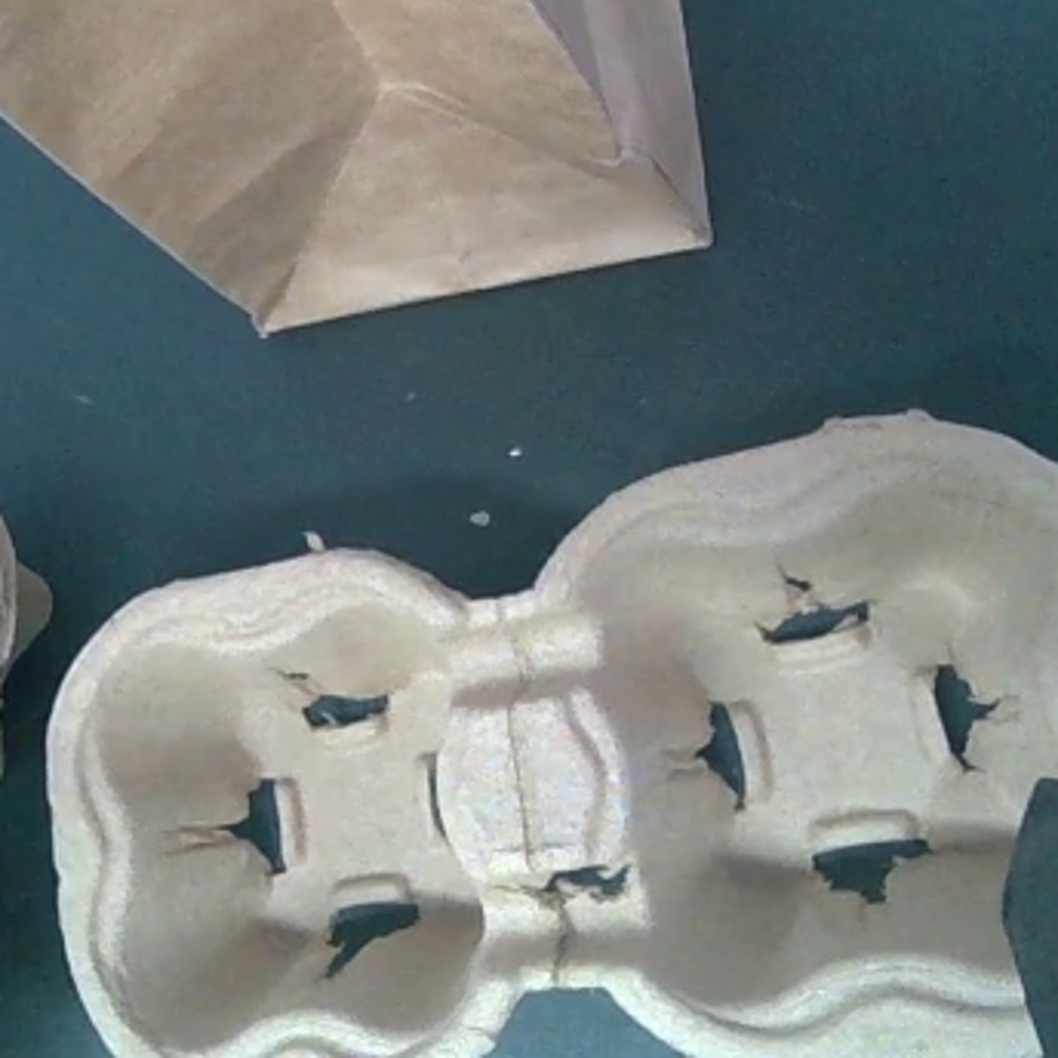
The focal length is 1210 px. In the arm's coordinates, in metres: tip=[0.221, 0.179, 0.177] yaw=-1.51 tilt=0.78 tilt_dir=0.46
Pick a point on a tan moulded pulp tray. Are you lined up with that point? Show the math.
Tan moulded pulp tray: at (711, 776)
Going straight down, the gripper lands at: (745, 785)
Gap right in the image ≈ -0.006 m
Gap up in the image ≈ 0.001 m
Image right, in the arm's axes = (cos(yaw), sin(yaw)) = (cos(-1.51), sin(-1.51)) = (0.061, -0.998)
Image up, in the arm's axes = (-sin(yaw), cos(yaw)) = (0.998, 0.061)
Move = gap right * image right + gap up * image up = -0.006 * (0.061, -0.998) + 0.001 * (0.998, 0.061) = (0.001, 0.006) m
Target = tip + move = (0.221, 0.179) + (0.001, 0.006) = (0.222, 0.185) m
Length of the move = sqrt(0.001^2 + 0.006^2) = 0.006 m
Lined up (within 0.02 m)? 0.006 < 0.02, so yes
